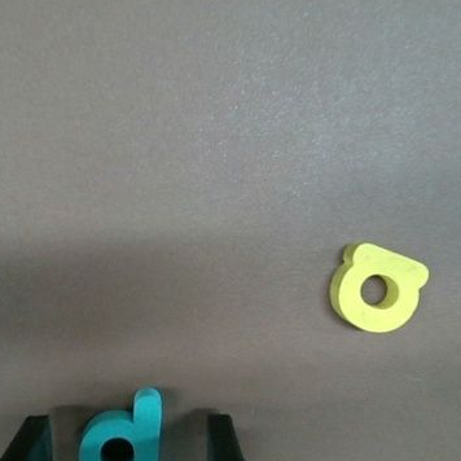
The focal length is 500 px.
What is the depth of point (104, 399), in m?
0.158
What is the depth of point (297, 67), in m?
0.149
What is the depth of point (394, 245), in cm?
15.5
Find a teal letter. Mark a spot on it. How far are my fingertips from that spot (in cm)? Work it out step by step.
Where the fingertips would meet: at (129, 440), depth: about 16.4 cm
Teal letter: at (121, 442), depth: about 16.0 cm
Forward = object depth - fingertip depth = 16.0 - 16.4 = -0.4 cm
Right of the fingertips: about -0.2 cm
Down from the fingertips: about -0.1 cm
Distance = sqrt(forward^2 + right^2 + down^2) = sqrt((-0.4)^2 + (-0.2)^2 + (-0.1)^2) = 0.5 cm
